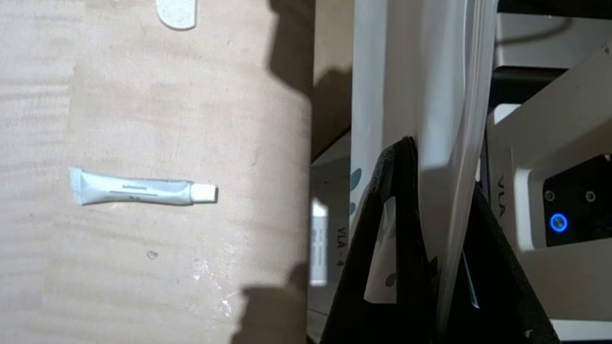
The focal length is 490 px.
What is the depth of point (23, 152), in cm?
25.4
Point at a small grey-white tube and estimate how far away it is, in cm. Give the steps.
Position in the image: (144, 189)
Opposite edges: (70, 185), (216, 202)
Size in the image = √((216 - 70)² + (202 - 185)²) = 147 px
Real size ≈ 7.2 cm
Distance from the camera = focal length · real size / size in the image = 490 · 7.2 / 147 = 24.0 cm
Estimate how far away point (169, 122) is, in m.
0.272
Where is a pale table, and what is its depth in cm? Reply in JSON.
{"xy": [45, 272], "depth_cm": 24.4}
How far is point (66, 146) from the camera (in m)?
0.258
